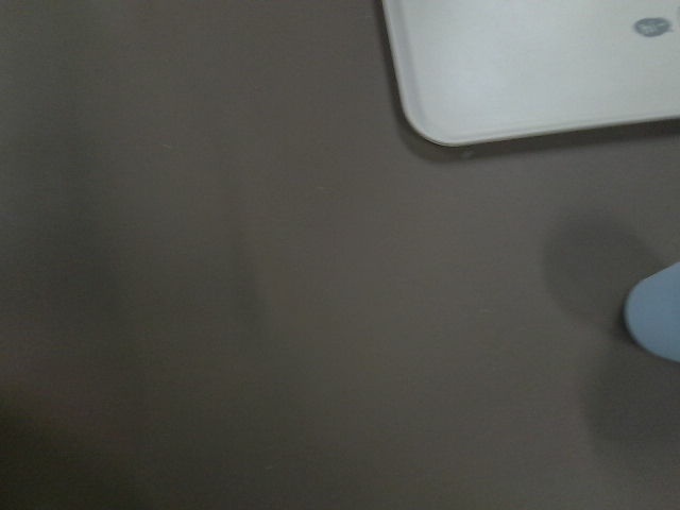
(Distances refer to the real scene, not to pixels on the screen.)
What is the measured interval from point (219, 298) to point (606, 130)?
0.298 metres

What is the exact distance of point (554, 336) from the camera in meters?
0.324

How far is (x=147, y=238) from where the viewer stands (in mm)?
329

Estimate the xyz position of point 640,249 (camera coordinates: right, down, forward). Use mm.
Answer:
(206, -6, 339)

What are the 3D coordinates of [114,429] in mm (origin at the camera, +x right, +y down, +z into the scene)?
(-140, 107, 306)

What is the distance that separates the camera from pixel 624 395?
31.8 centimetres

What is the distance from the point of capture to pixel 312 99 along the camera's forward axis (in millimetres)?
353

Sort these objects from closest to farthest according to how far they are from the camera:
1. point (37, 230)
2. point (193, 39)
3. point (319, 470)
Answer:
1. point (319, 470)
2. point (37, 230)
3. point (193, 39)

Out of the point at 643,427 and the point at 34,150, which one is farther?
the point at 34,150

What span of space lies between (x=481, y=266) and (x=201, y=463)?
22.0 centimetres

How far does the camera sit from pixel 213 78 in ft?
1.161

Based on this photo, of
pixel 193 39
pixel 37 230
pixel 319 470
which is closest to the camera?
pixel 319 470

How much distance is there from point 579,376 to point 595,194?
0.126m

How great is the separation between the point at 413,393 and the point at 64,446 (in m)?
0.219

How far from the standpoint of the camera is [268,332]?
0.320m

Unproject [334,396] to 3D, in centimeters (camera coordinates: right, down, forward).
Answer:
(-0.4, 8.8, 31.4)

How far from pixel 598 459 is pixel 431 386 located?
114mm

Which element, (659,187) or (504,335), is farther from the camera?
(659,187)

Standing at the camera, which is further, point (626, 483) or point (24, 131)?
point (24, 131)

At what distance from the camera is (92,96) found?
34.8 cm

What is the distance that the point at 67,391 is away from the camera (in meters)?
0.310

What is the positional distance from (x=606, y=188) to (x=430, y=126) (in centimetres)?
13.1

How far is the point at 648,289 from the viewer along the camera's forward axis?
29.7cm
